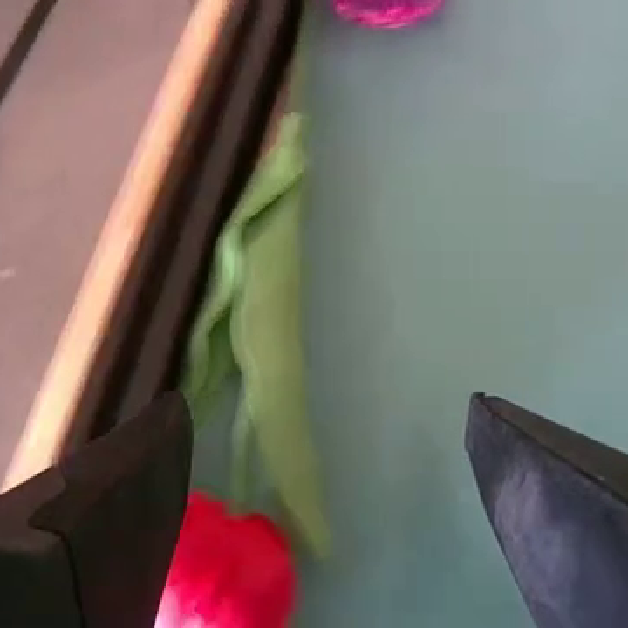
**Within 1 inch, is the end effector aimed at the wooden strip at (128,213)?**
No.

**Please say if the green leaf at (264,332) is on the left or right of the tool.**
Left.

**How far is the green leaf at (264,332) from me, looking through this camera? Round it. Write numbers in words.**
Five inches.

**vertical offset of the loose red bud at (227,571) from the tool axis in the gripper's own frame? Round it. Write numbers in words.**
One inch down.

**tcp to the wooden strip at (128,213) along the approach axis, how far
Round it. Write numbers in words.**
Two inches.

